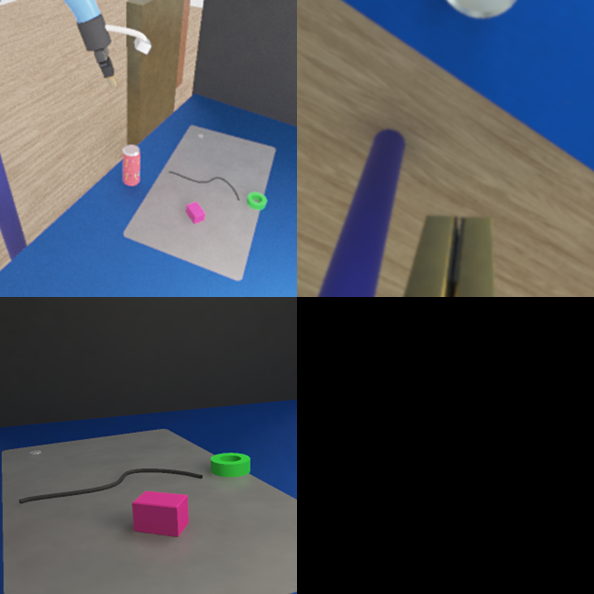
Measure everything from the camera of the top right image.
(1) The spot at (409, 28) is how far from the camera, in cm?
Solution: 44.3 cm
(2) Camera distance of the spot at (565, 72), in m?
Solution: 0.456 m
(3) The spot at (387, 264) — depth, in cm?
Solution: 162.4 cm
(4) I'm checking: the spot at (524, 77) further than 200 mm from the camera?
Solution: Yep
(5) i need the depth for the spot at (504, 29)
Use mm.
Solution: 441 mm
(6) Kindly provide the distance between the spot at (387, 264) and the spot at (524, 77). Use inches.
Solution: 50.2 in
